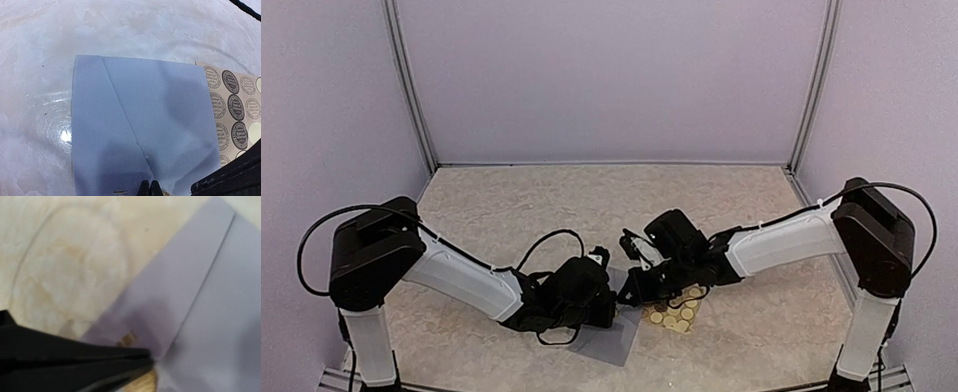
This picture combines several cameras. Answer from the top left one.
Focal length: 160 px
With the gripper as reference, the tan sticker sheet at (x=234, y=106) sits to the right.
From the fingertips, the distance to the envelope at (x=137, y=147) comes to 2.7 centimetres.
In tool coordinates, the vertical delta from the gripper's pointing axis to the tan sticker sheet at (x=234, y=106) is 2.4 centimetres up.
Depth-wise, along the approach, the tan sticker sheet at (x=234, y=106) lies in front of the fingers by 6.6 centimetres.
